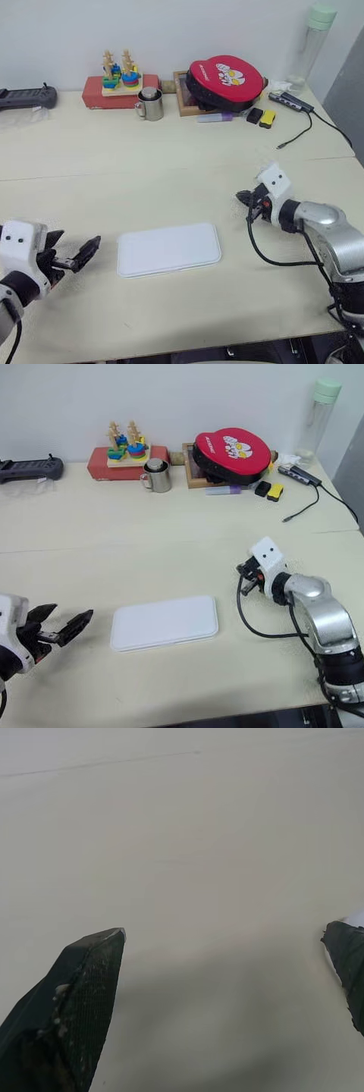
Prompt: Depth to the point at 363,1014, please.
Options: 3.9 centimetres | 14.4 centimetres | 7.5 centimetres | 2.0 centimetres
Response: 7.5 centimetres

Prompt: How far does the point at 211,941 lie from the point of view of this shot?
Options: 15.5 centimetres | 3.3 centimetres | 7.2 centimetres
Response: 15.5 centimetres

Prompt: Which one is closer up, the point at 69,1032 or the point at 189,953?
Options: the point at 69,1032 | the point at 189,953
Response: the point at 69,1032

